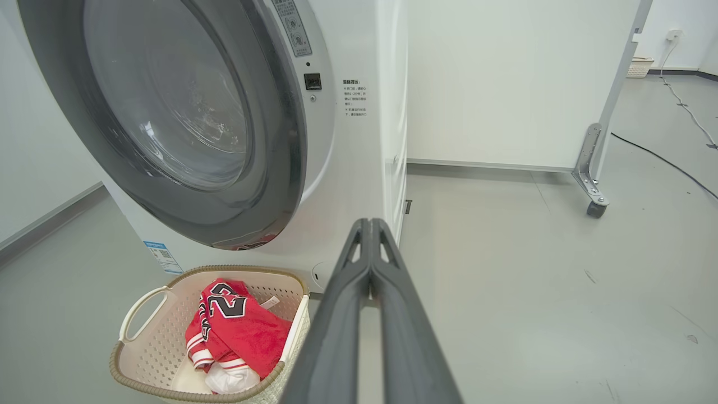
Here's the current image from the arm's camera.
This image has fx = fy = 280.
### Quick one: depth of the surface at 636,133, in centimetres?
Approx. 121 centimetres

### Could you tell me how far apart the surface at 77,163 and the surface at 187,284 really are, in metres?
Approx. 0.82 metres

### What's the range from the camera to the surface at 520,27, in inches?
Approx. 27 inches

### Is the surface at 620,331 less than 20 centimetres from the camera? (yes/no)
No

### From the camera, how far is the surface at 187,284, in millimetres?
Approx. 511 millimetres

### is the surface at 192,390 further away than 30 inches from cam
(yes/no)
No

